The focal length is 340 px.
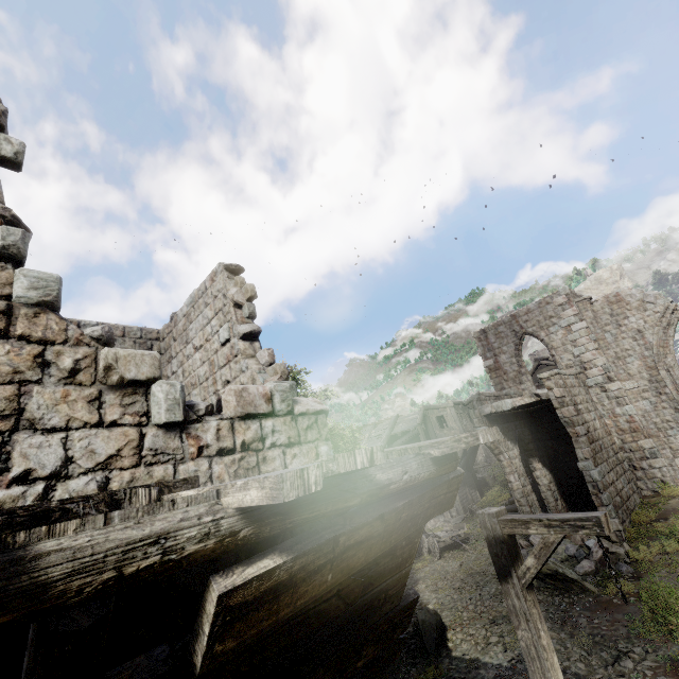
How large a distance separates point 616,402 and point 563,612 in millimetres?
11108

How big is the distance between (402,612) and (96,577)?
355 centimetres

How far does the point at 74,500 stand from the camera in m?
1.64

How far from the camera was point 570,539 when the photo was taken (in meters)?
13.1

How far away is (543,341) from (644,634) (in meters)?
14.0

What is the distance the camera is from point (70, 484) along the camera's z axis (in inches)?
115

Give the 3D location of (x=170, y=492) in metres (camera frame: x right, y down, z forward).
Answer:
(-1.33, 1.20, 2.66)

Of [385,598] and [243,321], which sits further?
[243,321]

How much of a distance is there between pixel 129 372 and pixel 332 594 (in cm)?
285

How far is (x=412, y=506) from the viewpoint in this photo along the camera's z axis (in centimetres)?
307

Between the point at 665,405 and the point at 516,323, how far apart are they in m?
7.76

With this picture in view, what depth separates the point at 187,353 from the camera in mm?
8445

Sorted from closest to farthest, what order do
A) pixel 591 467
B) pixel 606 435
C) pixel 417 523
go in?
pixel 417 523, pixel 591 467, pixel 606 435

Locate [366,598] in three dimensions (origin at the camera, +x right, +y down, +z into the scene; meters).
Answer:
(0.25, 2.37, 3.10)

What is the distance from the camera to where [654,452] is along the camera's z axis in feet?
51.3

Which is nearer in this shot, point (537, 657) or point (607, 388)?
point (537, 657)

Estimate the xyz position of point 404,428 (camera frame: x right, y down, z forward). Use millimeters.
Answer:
(4949, 6719, 25750)

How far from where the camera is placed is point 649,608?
8.73 metres

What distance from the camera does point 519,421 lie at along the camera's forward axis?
1830cm

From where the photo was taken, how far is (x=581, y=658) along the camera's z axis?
26.4 feet

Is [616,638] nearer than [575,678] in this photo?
No

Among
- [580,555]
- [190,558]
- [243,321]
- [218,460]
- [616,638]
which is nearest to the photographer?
[190,558]

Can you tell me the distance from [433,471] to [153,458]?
278 cm
